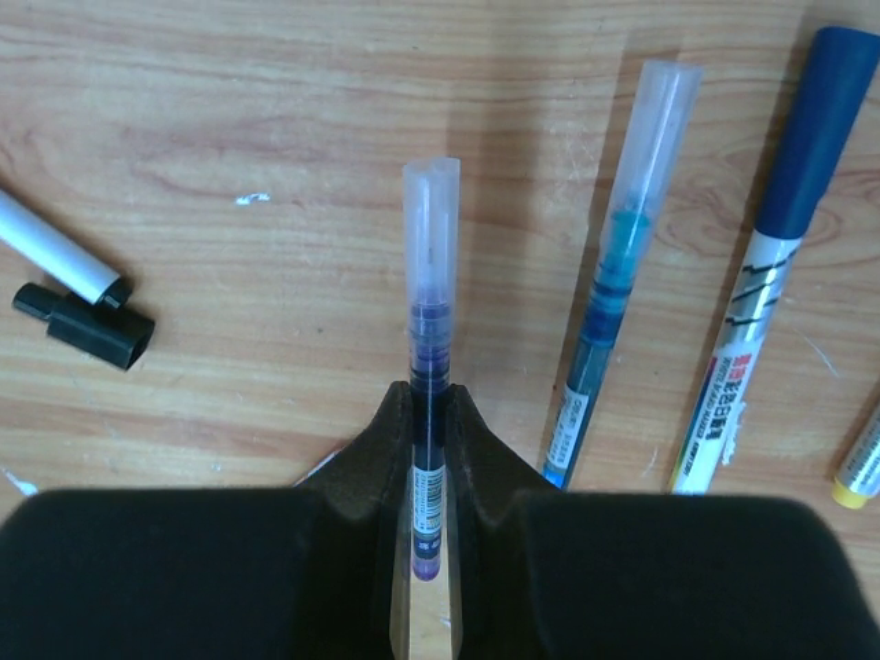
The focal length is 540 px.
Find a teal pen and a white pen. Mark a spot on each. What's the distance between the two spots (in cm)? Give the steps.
Teal pen: pixel (619, 275), depth ≈ 12.5 cm
White pen: pixel (48, 245), depth ≈ 13.7 cm
Gap in the image plane ≈ 14.3 cm
Depth gap = 13.7 − 12.5 = 1.2 cm
Total distance = √(gap in the image plane² + depth gap²) = √(14.3² + 1.2²) = 14.4 cm
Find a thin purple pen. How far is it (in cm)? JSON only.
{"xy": [429, 316], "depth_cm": 11.9}
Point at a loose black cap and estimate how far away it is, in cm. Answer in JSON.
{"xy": [85, 323], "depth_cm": 14.6}
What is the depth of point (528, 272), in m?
0.14
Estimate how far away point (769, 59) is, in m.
0.11
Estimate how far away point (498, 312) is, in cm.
14.7
